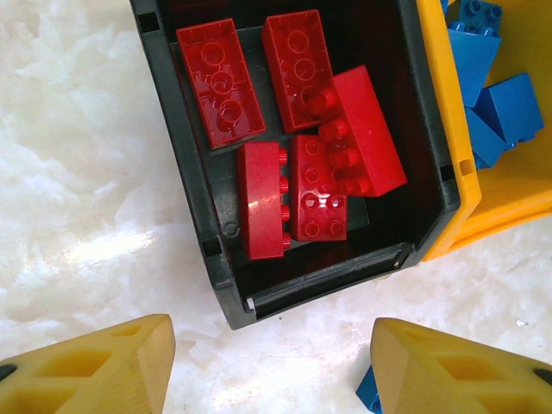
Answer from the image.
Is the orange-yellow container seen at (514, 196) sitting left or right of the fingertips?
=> right
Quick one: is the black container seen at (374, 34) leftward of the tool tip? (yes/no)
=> no
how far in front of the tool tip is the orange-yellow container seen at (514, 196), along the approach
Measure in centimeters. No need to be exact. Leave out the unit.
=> 13
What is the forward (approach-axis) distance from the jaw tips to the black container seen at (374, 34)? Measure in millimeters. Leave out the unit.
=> 124
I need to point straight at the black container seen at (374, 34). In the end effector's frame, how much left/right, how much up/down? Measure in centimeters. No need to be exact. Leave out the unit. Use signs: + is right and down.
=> [5, -8]
